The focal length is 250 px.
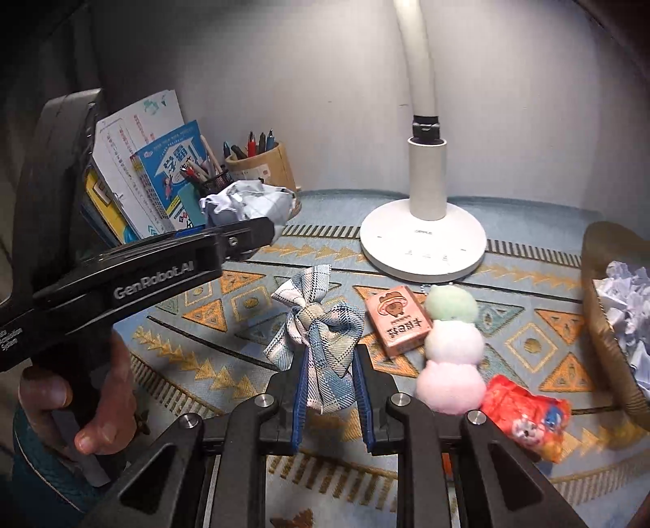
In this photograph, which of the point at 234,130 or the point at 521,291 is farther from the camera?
the point at 234,130

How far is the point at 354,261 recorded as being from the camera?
29.7cm

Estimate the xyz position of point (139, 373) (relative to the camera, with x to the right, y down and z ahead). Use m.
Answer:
(-0.245, 0.111, 0.246)

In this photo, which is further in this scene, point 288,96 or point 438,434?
point 288,96

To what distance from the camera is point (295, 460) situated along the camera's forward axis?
161mm

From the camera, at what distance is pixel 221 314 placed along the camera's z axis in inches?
11.26

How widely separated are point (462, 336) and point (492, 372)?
0.049m

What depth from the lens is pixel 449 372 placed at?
158 millimetres

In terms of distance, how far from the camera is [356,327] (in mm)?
132

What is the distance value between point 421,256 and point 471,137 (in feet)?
0.638

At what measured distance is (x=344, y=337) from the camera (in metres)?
0.130

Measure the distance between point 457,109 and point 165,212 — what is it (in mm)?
482

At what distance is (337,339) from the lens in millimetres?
129

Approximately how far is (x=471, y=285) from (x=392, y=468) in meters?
0.194

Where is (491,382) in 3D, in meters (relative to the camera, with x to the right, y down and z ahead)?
(0.126, 0.073, 0.153)

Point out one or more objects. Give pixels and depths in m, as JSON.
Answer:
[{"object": "red snack packet", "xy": [524, 414], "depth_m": 0.118}, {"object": "orange card box", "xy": [398, 321], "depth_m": 0.206}, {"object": "pompom toy", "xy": [451, 345], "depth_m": 0.170}, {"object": "blue plaid bow", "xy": [317, 325], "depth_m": 0.134}]

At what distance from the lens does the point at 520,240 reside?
0.261 m

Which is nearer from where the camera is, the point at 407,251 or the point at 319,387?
the point at 319,387
